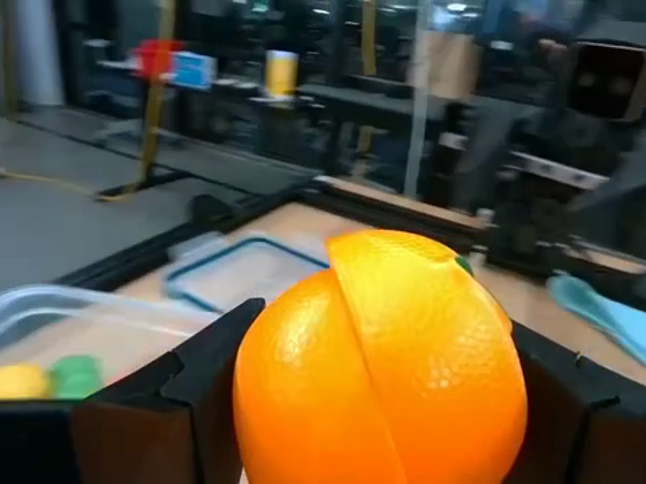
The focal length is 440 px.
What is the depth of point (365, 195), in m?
0.778
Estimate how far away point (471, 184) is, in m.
0.255
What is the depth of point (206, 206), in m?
0.616
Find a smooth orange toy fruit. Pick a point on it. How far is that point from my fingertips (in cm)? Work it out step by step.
Where the fingertips would meet: at (363, 322), depth ≈ 11.0 cm
Smooth orange toy fruit: at (380, 391), depth ≈ 6.6 cm
Forward = object depth − fingertip depth = 6.6 − 11.0 = -4.4 cm
Right of the fingertips ≈ -0.1 cm
Down from the fingertips ≈ 0.3 cm
Total distance = √(forward² + right² + down²) = √((-4.4)² + (-0.1)² + 0.3²) = 4.4 cm
